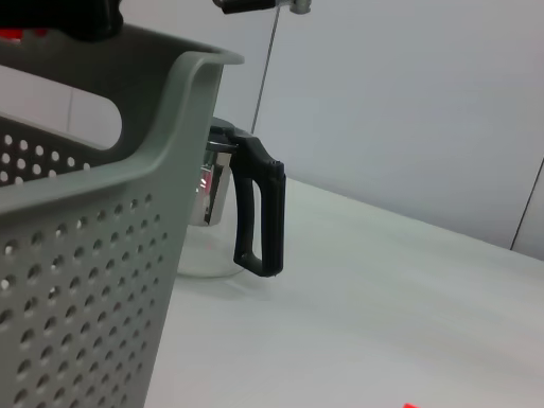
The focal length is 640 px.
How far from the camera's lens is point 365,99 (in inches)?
33.94

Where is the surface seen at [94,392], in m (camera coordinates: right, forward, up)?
(-0.068, 0.247, -0.072)

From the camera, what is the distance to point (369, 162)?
2.885 ft

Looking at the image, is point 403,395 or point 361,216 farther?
point 361,216

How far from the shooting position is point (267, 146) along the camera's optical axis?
920 millimetres

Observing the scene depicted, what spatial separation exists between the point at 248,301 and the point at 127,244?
27.3 cm

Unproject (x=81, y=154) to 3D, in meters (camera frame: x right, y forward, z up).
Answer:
(-0.099, 0.336, 0.026)

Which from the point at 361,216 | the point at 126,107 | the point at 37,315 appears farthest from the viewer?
the point at 361,216

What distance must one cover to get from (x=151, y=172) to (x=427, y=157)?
0.686 m

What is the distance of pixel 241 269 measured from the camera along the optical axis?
548 millimetres

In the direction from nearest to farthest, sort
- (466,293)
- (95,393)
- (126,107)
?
(95,393) < (126,107) < (466,293)

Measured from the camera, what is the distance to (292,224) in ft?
2.327

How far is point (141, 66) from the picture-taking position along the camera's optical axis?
1.016ft

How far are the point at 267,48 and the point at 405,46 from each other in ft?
0.595

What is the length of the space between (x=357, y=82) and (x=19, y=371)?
0.723m

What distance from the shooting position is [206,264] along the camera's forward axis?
1.772 ft

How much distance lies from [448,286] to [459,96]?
0.295 m

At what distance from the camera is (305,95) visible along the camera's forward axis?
2.908 ft

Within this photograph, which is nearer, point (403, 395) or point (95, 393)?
point (95, 393)

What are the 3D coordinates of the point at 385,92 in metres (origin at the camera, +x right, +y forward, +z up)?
(0.148, 0.852, 0.146)

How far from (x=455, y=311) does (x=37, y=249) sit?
0.465 metres

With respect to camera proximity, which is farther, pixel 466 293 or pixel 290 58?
pixel 290 58

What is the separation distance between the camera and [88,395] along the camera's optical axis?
24.5cm
